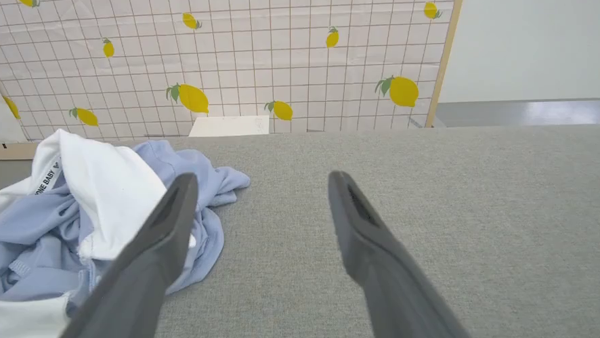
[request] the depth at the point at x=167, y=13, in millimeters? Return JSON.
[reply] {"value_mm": 782}
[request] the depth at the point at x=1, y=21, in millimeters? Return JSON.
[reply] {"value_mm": 742}
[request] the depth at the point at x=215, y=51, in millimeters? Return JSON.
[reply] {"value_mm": 853}
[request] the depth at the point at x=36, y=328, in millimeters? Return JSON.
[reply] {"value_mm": 179}
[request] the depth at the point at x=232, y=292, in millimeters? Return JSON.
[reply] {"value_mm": 251}
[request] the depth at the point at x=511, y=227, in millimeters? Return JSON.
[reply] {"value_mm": 311}
